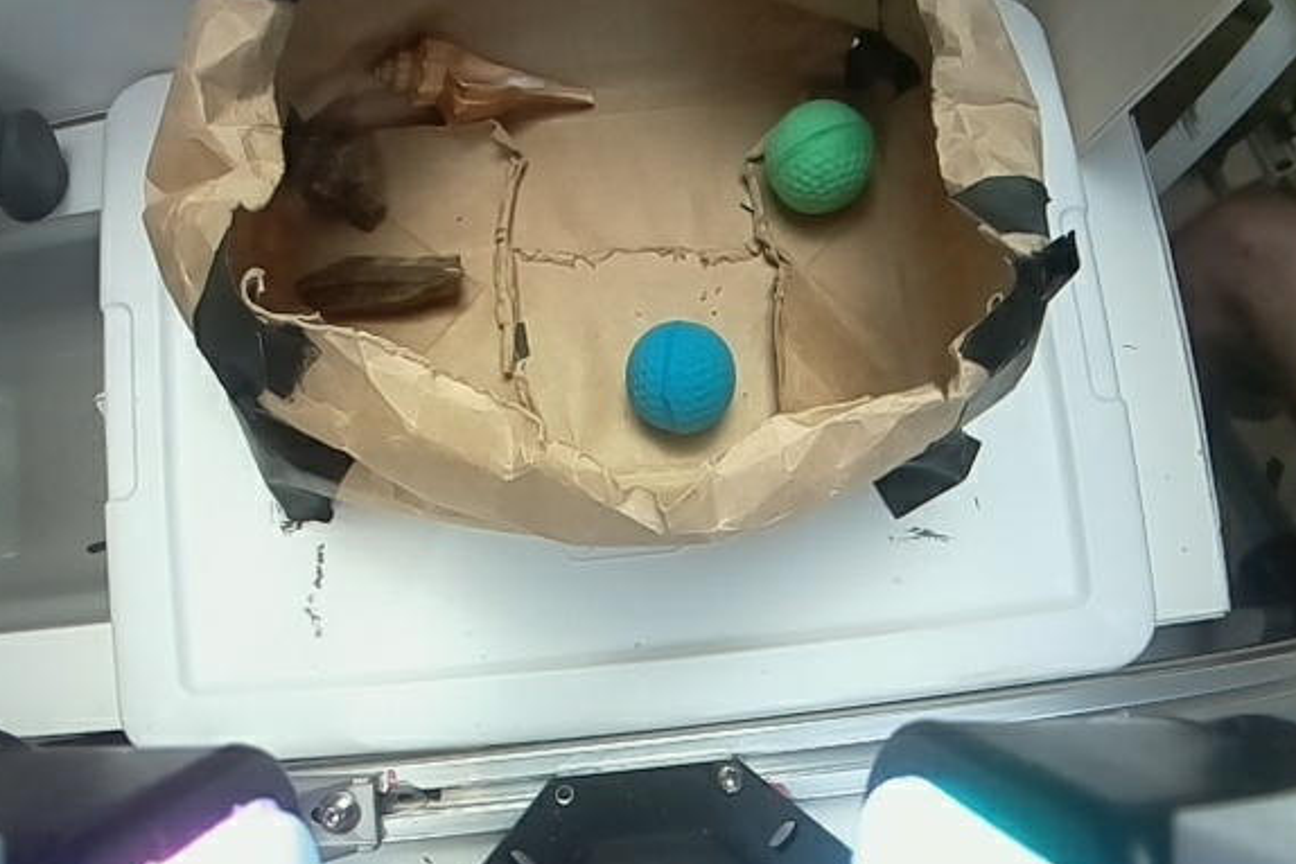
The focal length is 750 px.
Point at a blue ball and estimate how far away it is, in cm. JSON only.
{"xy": [680, 375], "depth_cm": 26.2}
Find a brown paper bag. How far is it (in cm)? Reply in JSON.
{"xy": [552, 486], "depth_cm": 16.6}
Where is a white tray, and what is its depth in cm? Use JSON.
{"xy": [622, 635], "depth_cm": 28.5}
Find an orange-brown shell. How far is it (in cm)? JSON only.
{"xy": [486, 80], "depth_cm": 28.5}
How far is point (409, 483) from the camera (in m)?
0.186
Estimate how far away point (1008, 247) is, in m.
0.175
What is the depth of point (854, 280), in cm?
29.3
